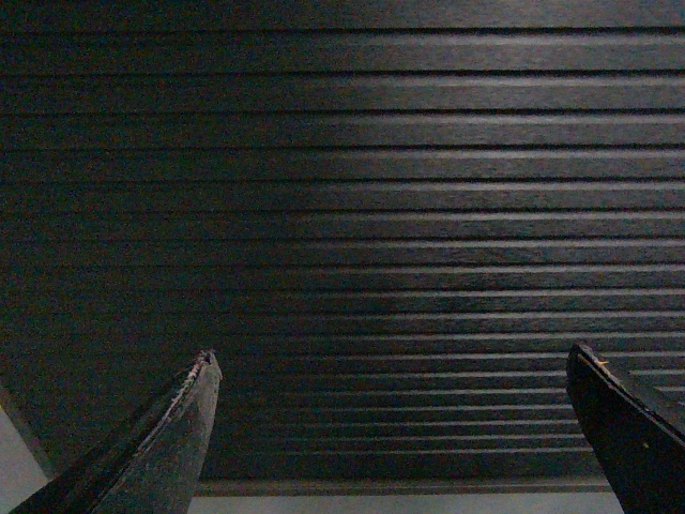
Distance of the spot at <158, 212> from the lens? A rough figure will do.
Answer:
Maybe 29 centimetres.
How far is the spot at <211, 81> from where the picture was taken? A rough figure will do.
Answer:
About 25 centimetres.
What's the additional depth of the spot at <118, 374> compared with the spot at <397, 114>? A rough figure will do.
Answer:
Around 10 centimetres, I think.
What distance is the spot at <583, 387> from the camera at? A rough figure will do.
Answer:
Roughly 8 centimetres from the viewpoint.
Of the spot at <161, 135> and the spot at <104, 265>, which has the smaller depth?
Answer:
Should be the spot at <161, 135>.
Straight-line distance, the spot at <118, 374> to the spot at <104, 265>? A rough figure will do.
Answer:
roughly 11 centimetres
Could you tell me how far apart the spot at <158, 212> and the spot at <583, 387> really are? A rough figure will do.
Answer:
My estimate is 28 centimetres.
